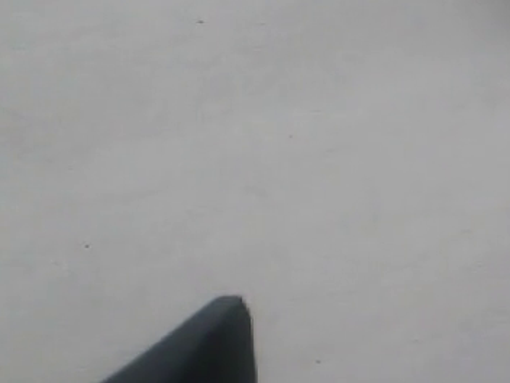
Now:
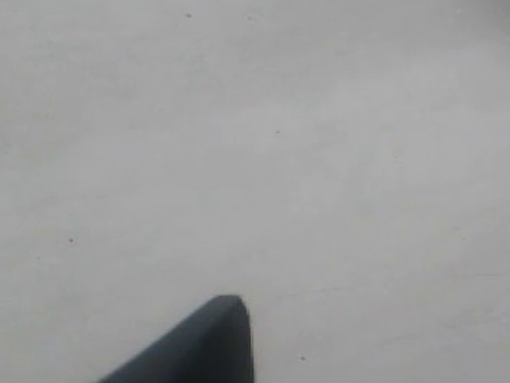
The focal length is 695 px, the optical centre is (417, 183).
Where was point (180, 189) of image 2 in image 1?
[192, 193]
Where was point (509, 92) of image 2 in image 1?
out of view
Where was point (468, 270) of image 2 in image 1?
[479, 272]
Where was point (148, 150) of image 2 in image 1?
[161, 155]
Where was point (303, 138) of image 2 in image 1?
[314, 142]
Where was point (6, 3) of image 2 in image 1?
[21, 12]
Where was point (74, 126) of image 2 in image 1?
[88, 133]
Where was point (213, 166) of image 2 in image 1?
[225, 170]
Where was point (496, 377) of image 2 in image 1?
[508, 380]
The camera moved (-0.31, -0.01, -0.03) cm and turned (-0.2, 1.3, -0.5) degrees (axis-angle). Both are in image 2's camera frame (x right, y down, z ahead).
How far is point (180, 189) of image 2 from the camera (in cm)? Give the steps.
In image 1: (192, 193)
Lens distortion: small
Without the rotation = (192, 193) rotated by (0.2, -1.3, 0.5) degrees = (174, 189)
Parallax in x = 174 - 180 = -6 px, too small to triangulate
Depth by eye ≈ 39.7 cm
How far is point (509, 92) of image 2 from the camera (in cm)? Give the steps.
In image 1: out of view, so can't triangulate
Depth by eye ≈ 46.5 cm
